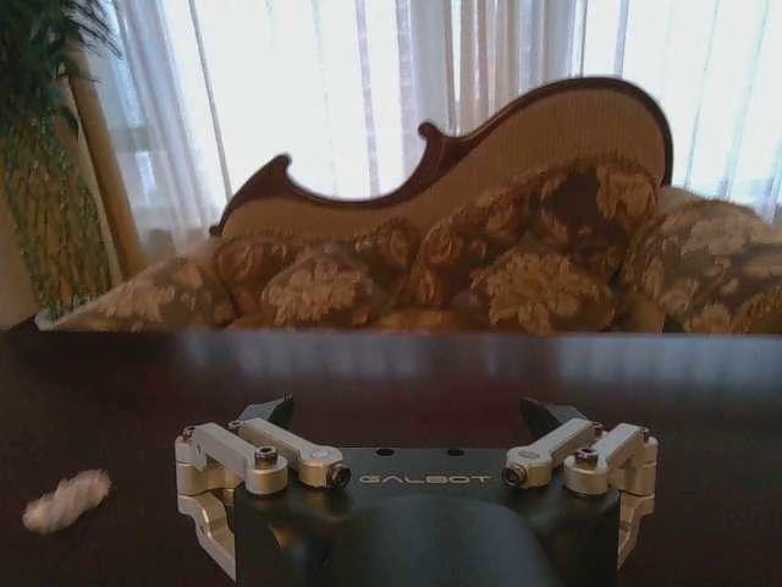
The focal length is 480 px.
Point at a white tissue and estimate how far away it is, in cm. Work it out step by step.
Pixel: (53, 513)
Opposite edges: (57, 488), (78, 517)
Size in the image = sqrt((78 - 57)**2 + (517 - 488)**2) = 36 px
Actual size ~ 2.7 cm
Depth = focal length * actual size / size in the image = 480 * 2.7 / 36 = 36.0 cm
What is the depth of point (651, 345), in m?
0.538
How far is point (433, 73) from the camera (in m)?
2.142
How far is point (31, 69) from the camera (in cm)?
165.0
